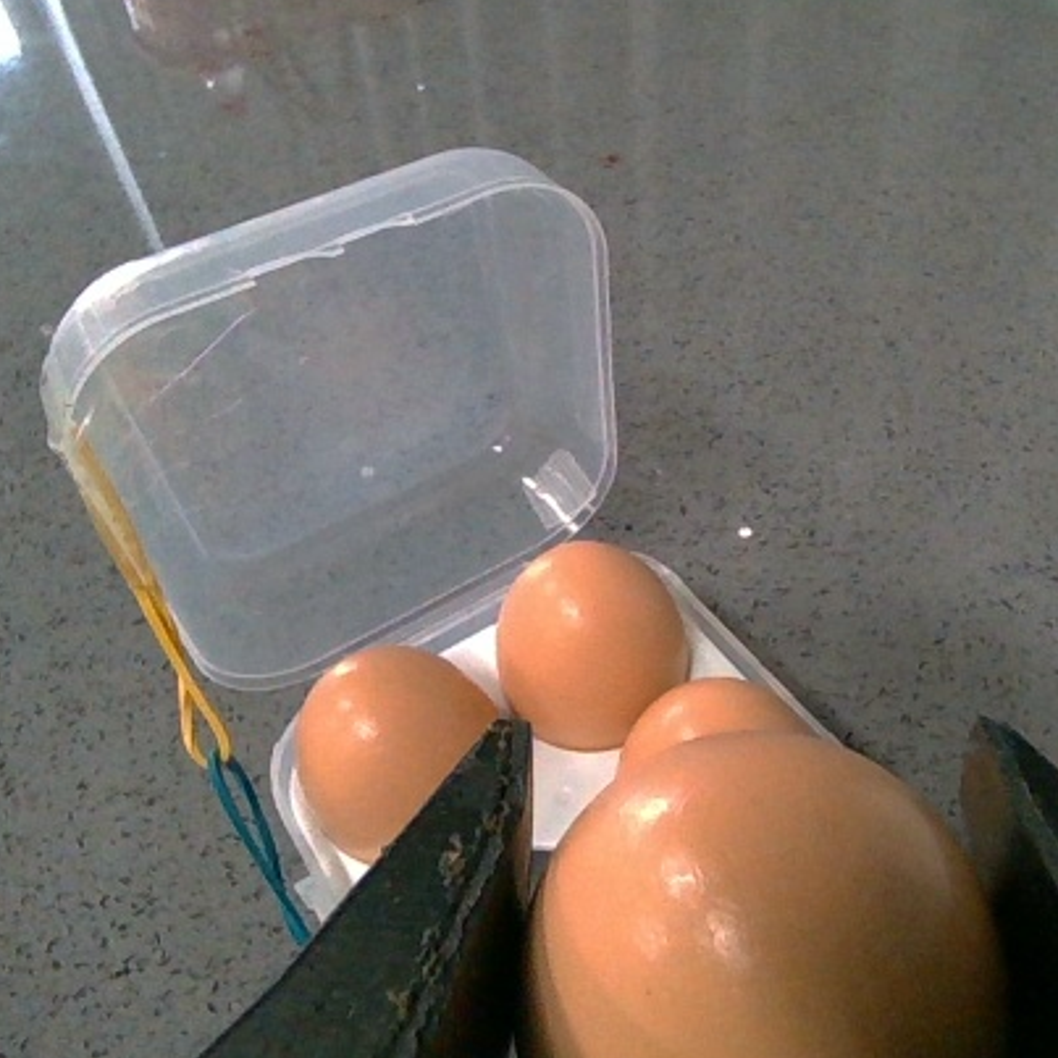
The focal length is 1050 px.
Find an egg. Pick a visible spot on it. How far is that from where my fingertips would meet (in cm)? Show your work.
Where the fingertips would meet: at (724, 759), depth ≈ 10.0 cm
Egg: at (765, 959), depth ≈ 7.2 cm
Forward = object depth − fingertip depth = 7.2 − 10.0 = -2.8 cm
Right of the fingertips ≈ 0.1 cm
Down from the fingertips ≈ 0.8 cm
Distance = √(forward² + right² + down²) = √((-2.8)² + 0.1² + 0.8²) = 2.9 cm
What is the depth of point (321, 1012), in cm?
6.3
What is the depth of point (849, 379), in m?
0.363
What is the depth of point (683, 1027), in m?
0.072
